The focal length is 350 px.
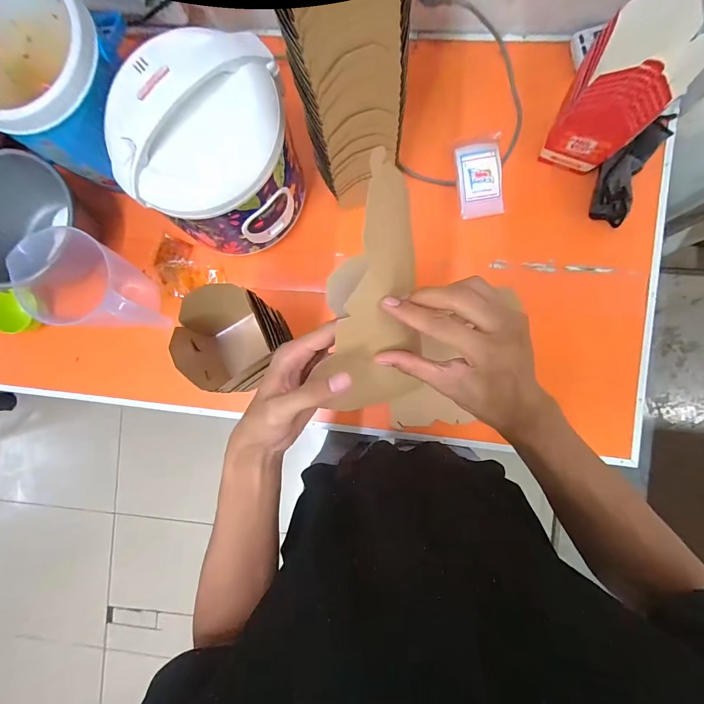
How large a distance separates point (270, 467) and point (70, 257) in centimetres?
58.9

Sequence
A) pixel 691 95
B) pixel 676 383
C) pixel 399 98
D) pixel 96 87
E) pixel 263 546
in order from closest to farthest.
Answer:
pixel 263 546, pixel 399 98, pixel 96 87, pixel 691 95, pixel 676 383

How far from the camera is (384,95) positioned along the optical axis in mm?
440

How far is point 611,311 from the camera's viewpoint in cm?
68.5

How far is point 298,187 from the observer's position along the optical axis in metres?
0.644

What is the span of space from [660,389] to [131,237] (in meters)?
1.631

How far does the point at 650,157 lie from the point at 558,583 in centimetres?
71.2

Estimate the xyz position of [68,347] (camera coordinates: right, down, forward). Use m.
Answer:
(-0.669, -0.007, 0.818)

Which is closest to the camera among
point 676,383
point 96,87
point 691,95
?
point 96,87

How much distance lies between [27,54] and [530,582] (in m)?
1.042

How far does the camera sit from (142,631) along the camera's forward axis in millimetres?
1523

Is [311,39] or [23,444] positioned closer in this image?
[311,39]

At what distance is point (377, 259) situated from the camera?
0.945ft

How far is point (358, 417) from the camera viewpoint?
2.201 feet

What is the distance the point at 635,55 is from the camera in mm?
521

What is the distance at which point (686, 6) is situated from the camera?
0.468 meters

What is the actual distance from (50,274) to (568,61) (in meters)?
0.986

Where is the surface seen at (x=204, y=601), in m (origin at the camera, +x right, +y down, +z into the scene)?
(-0.151, 0.257, 0.343)

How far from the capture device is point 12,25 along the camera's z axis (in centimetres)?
55.8

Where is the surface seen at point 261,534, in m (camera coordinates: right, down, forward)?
(-0.092, 0.187, 0.347)

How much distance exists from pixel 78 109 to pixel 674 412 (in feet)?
5.761

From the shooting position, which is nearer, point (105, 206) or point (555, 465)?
point (555, 465)

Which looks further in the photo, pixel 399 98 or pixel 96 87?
pixel 96 87
